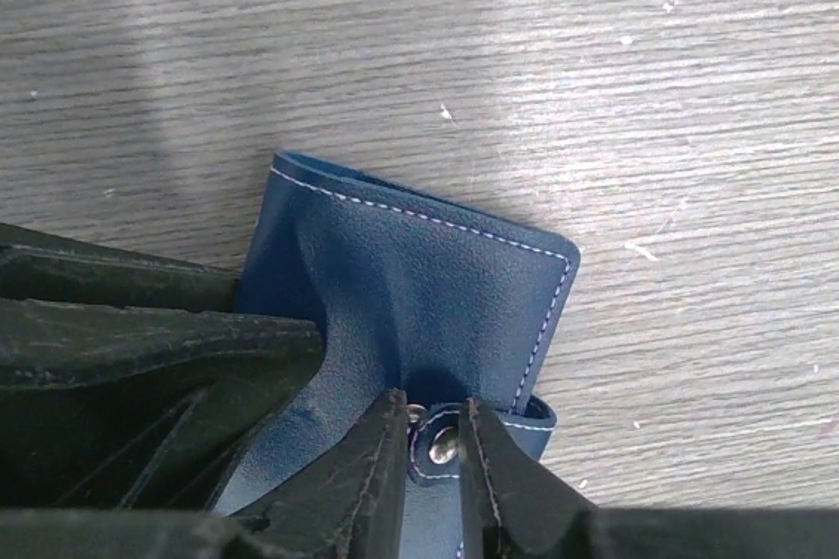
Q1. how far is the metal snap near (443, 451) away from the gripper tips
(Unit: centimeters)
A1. Close to 1.3 centimeters.

